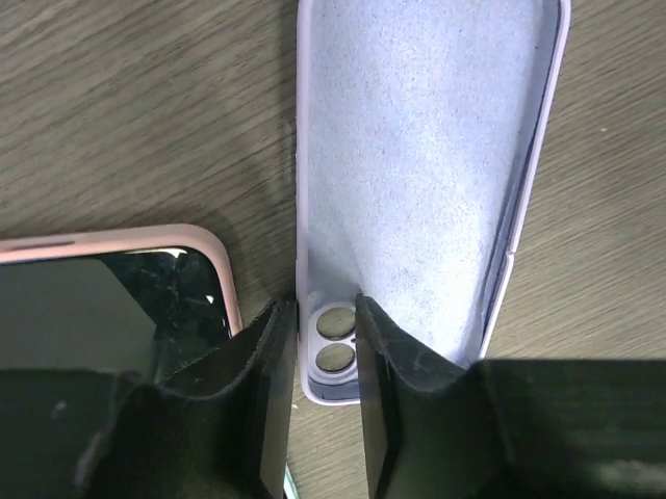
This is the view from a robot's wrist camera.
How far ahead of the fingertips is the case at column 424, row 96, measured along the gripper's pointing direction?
3.4 centimetres
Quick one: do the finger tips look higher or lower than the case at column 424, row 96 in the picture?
lower
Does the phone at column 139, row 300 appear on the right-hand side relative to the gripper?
no
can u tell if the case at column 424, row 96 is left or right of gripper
right
